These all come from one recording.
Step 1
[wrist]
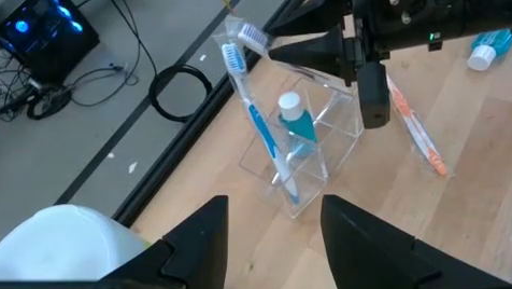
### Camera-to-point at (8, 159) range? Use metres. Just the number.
1.96

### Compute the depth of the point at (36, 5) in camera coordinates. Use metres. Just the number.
2.01

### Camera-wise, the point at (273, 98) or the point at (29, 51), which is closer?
point at (273, 98)

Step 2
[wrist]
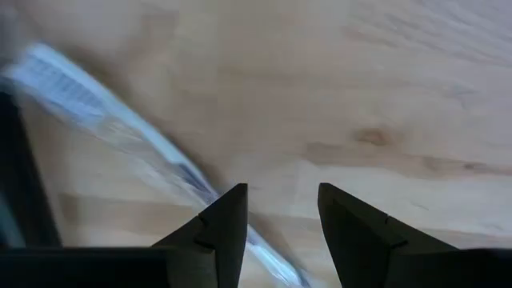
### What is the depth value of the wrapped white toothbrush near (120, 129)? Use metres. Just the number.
0.11

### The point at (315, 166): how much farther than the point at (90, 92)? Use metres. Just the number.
0.03

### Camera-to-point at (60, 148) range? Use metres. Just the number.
0.11

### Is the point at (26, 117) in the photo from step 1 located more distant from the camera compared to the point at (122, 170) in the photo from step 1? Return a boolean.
true

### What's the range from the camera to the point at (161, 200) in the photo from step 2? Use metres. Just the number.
0.14

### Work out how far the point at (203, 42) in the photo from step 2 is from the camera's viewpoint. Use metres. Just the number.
0.10

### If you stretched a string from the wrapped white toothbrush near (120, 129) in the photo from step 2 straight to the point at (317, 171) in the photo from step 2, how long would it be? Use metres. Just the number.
0.09

